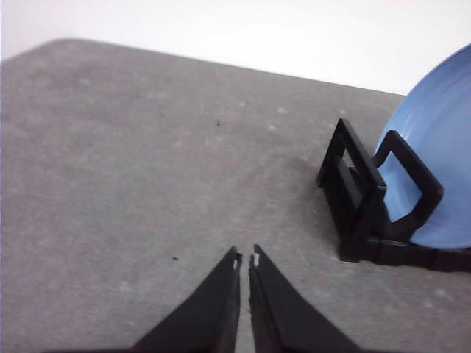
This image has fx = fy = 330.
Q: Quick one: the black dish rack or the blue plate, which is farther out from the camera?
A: The blue plate.
